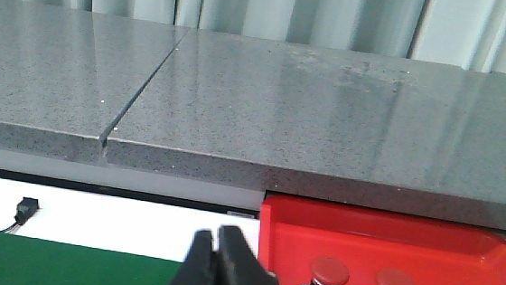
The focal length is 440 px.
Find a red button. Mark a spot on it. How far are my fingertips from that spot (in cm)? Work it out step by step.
Where the fingertips would meet: pixel (225, 262), depth: about 11.7 cm
Red button: pixel (330, 272), depth: about 44.3 cm
Ahead = object depth - fingertip depth = 44.3 - 11.7 = 32.6 cm
Right of the fingertips: about 11.2 cm
Down from the fingertips: about 9.9 cm
Straight-line distance = sqrt(ahead^2 + right^2 + down^2) = sqrt(32.6^2 + 11.2^2 + 9.9^2) = 35.9 cm
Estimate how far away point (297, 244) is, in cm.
58.3
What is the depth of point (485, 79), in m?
1.063
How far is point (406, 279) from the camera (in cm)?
44.4
